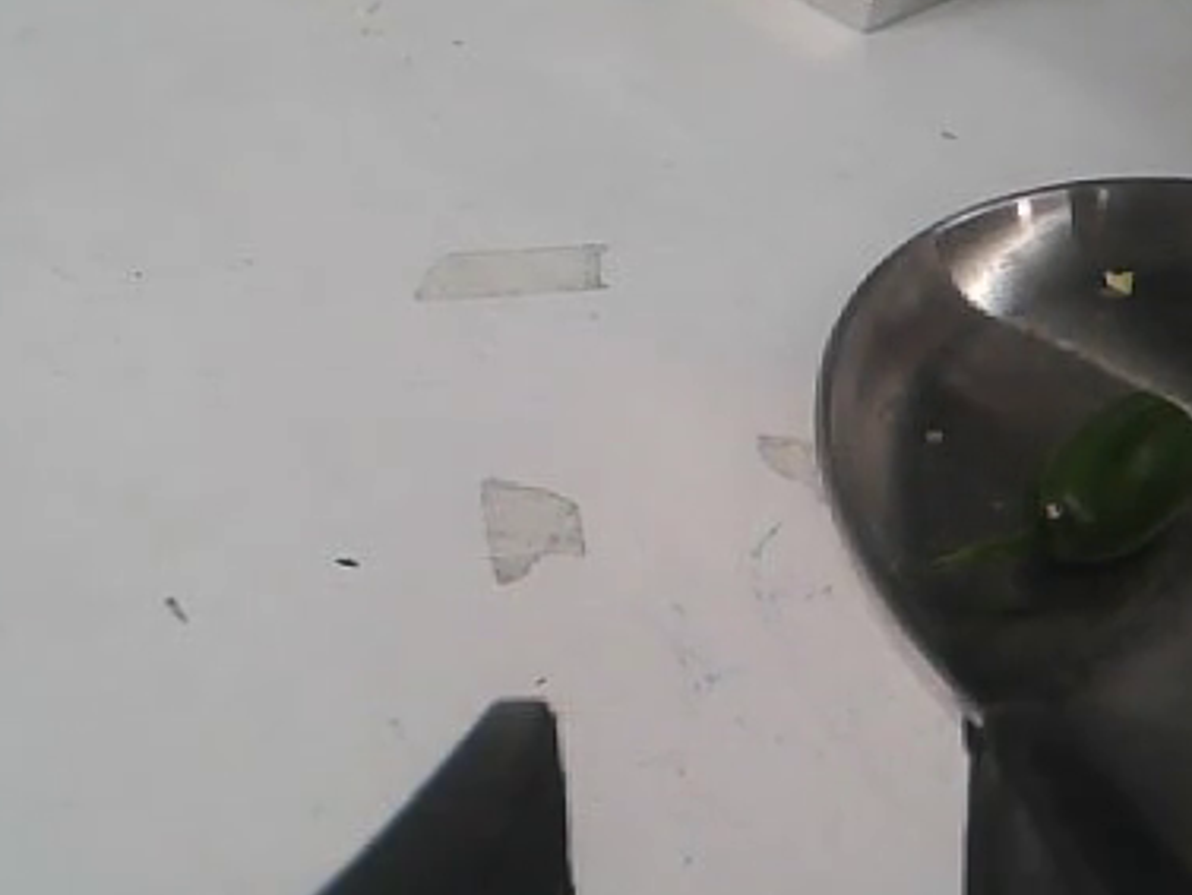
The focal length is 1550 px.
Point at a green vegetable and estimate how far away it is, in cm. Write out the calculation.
Location: (1117, 482)
Edges: (1045, 471), (1123, 554)
Apparent size = √((1123 - 1045)² + (554 - 471)²) = 114 px
Actual size ≈ 2.5 cm
Distance = focal length × actual size / apparent size = 1550 × 2.5 / 114 = 34.0 cm
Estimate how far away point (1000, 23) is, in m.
0.579
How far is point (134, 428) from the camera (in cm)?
34.4
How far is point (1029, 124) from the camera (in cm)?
51.1
